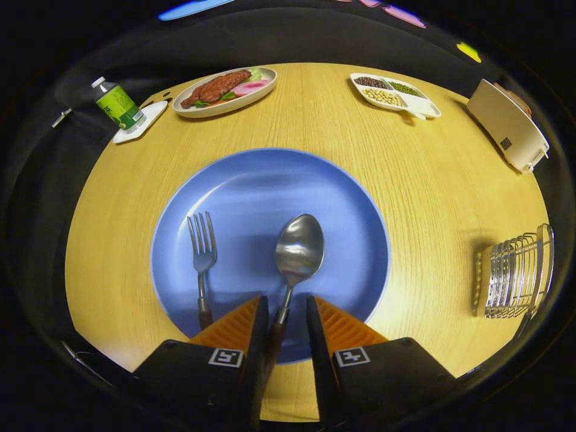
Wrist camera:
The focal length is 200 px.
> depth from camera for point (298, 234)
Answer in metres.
It's about 0.164 m away.
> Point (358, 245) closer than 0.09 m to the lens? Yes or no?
No.
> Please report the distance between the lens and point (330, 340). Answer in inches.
That's 3.1 in.
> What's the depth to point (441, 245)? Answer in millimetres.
Around 160 mm.
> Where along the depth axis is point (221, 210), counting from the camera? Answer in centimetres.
About 18.6 cm.
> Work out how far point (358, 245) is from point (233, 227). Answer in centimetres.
About 11.5 cm, straight-line.
